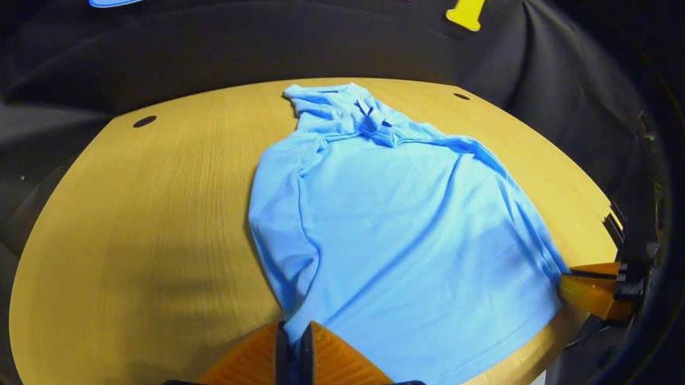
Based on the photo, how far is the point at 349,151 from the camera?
294mm

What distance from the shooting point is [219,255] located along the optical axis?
0.171 metres

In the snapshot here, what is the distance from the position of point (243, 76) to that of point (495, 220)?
0.589 metres

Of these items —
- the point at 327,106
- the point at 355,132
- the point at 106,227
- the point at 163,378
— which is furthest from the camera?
the point at 327,106

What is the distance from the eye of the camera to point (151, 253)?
0.158 meters

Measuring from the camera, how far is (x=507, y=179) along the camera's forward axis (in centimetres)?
28.2

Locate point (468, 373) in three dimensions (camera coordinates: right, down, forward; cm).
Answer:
(9.9, 13.5, 10.9)

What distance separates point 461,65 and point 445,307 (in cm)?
84.3

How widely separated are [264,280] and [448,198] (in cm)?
19.9

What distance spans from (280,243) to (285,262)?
0.019 metres

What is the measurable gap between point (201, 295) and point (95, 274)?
0.398 ft

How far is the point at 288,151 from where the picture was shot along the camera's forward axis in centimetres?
26.9

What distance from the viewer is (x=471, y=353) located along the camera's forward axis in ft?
0.399

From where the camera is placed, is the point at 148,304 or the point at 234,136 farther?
the point at 234,136

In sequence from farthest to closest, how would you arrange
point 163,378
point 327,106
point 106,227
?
point 327,106 → point 106,227 → point 163,378

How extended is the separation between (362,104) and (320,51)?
0.825 feet

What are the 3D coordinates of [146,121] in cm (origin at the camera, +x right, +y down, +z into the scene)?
(-39.1, -18.6, 37.1)

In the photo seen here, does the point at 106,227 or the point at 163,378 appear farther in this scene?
the point at 106,227

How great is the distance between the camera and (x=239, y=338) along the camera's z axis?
12.1 centimetres

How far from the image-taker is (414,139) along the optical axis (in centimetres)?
32.9

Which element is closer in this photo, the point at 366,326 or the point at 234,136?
the point at 366,326

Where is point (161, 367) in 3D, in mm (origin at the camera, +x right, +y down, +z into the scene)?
(-113, 130, 87)

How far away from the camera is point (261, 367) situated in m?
0.073
